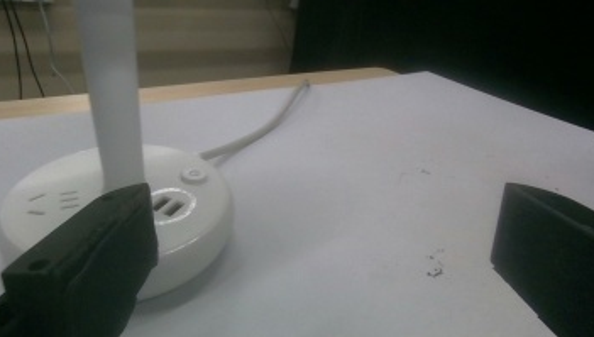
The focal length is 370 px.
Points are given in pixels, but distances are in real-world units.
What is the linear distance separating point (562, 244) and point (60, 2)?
1432mm

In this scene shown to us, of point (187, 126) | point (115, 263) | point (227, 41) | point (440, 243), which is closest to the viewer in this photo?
point (115, 263)

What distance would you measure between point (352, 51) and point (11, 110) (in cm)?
108.4

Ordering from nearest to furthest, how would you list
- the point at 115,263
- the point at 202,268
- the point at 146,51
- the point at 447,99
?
1. the point at 115,263
2. the point at 202,268
3. the point at 447,99
4. the point at 146,51

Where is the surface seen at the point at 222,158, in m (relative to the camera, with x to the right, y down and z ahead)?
(-0.061, -0.008, 0.300)

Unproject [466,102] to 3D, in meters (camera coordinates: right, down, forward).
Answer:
(0.248, -0.097, 0.546)

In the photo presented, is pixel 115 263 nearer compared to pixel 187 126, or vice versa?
pixel 115 263

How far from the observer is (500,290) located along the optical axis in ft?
0.715

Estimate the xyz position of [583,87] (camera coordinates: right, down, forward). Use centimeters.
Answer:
(52.2, -14.8, 68.5)

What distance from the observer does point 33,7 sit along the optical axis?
1.085 metres

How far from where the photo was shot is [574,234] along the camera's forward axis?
0.230 feet

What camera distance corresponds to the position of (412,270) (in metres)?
0.221

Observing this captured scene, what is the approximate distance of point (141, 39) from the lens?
1.377 meters

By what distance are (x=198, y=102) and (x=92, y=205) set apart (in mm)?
330

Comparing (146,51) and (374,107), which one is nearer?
(374,107)

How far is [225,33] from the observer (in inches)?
62.74

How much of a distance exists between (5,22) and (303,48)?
1.043m

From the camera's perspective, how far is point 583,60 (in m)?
0.682

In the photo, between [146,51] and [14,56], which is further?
[146,51]

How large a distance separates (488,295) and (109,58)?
233 millimetres

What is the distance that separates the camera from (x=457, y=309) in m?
0.200

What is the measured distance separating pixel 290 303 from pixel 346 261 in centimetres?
4.8

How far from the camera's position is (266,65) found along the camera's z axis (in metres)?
1.807
